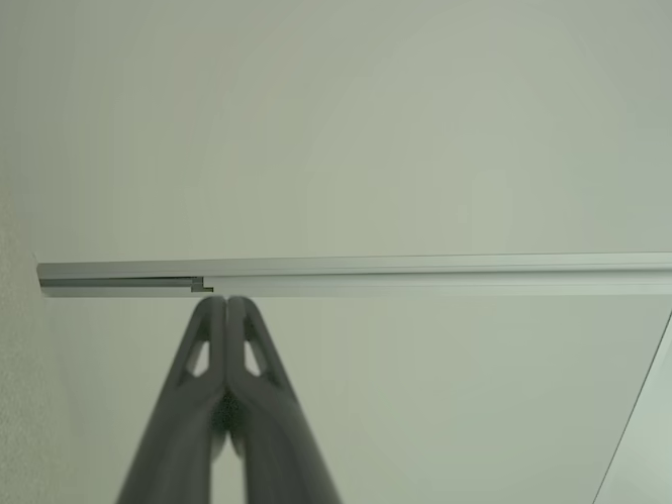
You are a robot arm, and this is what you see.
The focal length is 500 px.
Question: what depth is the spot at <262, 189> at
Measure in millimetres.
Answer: About 692 millimetres.

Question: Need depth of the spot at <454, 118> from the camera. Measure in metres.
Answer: About 0.701 metres.

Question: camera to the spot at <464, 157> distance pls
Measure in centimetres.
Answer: About 72.7 centimetres.

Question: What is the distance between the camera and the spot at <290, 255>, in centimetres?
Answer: About 74.3 centimetres.

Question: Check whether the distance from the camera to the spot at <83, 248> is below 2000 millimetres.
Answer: Yes.

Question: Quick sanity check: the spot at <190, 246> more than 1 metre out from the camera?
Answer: No.

